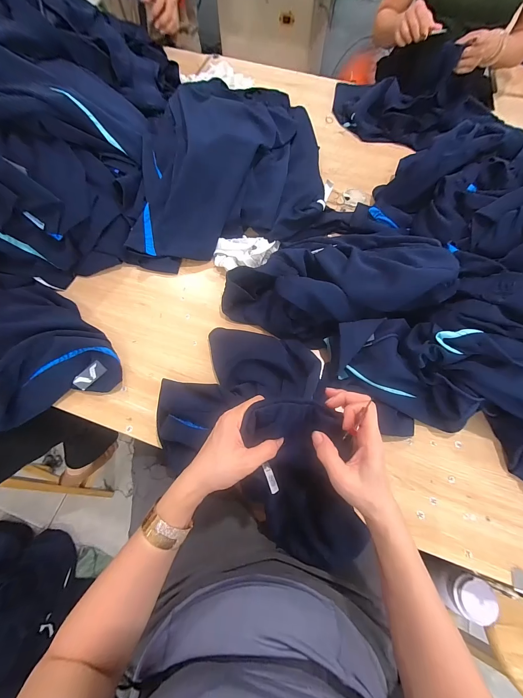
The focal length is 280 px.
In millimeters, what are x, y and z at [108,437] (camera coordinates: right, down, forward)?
(-461, 267, 840)

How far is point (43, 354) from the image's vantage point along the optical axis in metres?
0.492

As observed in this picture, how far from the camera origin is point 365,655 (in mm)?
323

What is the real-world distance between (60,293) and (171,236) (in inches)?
10.08

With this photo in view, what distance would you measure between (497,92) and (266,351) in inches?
46.50

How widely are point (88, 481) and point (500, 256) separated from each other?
128.5cm

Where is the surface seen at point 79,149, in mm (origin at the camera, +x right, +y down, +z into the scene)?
(-343, -375, 524)

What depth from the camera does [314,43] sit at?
5.253 ft

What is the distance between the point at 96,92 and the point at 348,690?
0.989 meters

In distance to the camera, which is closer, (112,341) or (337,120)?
(112,341)

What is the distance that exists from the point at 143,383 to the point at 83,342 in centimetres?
13.4

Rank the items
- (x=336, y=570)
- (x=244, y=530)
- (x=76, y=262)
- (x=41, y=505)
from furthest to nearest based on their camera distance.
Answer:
(x=41, y=505) > (x=76, y=262) > (x=244, y=530) > (x=336, y=570)

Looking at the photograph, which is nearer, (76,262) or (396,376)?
(396,376)

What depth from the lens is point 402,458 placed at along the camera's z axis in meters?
0.471

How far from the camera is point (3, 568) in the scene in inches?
38.91

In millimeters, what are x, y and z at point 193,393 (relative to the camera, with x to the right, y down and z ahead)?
(-120, 79, 493)

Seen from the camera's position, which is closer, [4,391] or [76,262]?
[4,391]

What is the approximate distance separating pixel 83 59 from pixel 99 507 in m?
1.346

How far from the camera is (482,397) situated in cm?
42.5

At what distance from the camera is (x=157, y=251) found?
1.960 feet

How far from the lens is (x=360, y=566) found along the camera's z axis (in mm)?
410

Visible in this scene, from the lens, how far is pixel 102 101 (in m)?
0.554

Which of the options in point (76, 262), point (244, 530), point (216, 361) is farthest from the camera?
point (76, 262)
